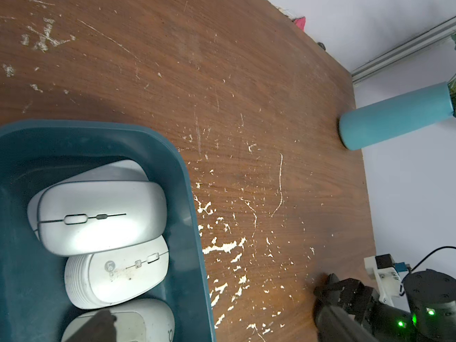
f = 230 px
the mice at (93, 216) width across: 56 millimeters
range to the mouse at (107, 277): 204 millimeters
